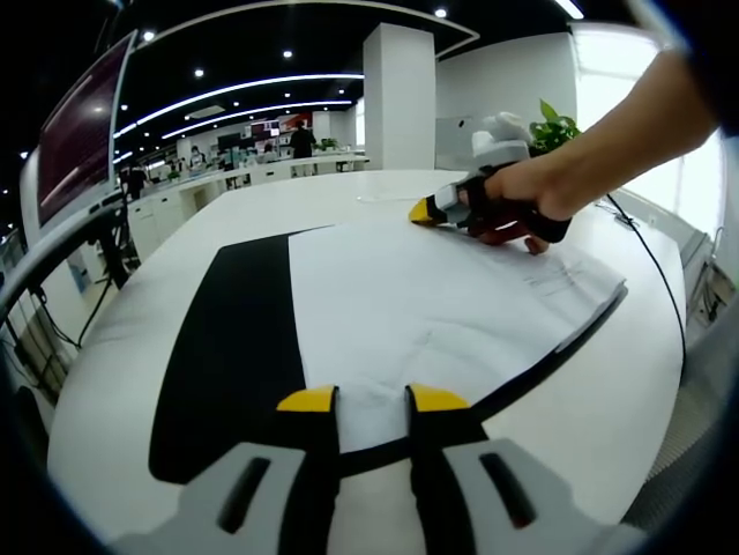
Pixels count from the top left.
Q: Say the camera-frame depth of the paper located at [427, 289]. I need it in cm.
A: Roughly 19.9 cm
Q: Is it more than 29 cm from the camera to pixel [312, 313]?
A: No
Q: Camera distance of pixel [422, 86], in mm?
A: Roughly 2232 mm
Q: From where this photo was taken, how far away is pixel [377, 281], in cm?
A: Roughly 21.6 cm
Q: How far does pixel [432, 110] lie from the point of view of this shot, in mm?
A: Roughly 2449 mm
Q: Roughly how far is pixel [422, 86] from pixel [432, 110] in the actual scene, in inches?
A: Roughly 13.8 in
